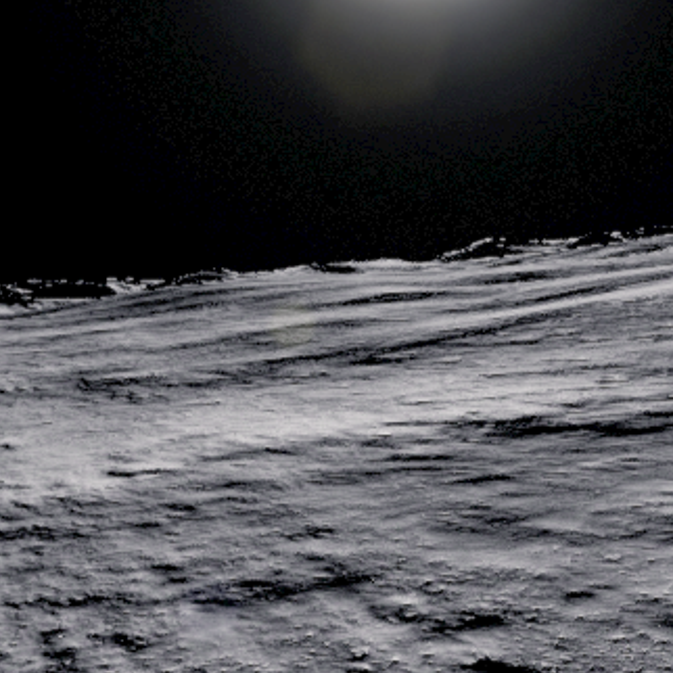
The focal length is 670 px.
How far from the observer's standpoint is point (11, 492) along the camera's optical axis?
16230 millimetres

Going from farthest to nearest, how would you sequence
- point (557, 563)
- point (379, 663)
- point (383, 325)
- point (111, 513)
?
point (383, 325) → point (111, 513) → point (557, 563) → point (379, 663)

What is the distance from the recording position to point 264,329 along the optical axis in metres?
51.5

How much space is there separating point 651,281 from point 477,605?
151 ft

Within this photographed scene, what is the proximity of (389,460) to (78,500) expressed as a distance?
7478 mm

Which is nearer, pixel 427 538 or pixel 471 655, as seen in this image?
pixel 471 655

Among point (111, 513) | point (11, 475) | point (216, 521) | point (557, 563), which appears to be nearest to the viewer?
point (557, 563)

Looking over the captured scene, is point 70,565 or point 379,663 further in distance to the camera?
point 70,565

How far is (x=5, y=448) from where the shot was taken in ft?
71.0

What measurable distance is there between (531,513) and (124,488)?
31.1 ft

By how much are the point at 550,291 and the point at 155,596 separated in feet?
171

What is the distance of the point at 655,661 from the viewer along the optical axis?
6.81m

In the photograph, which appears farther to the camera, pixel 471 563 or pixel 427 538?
pixel 427 538

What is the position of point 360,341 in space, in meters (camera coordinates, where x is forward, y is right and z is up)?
(39.44, 1.20, -0.58)

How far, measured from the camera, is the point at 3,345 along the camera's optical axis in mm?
61966

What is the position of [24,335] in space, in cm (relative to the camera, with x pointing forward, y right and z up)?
(7516, -3651, -4)

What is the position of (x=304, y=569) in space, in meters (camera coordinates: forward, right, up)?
(9.95, -0.51, -3.64)

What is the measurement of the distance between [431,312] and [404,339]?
17.7 m

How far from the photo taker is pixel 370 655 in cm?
732

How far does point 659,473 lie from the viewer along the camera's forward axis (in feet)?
41.7

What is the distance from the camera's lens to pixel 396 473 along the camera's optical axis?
14779mm

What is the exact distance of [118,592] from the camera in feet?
31.6

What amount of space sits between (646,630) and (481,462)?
7.41 meters
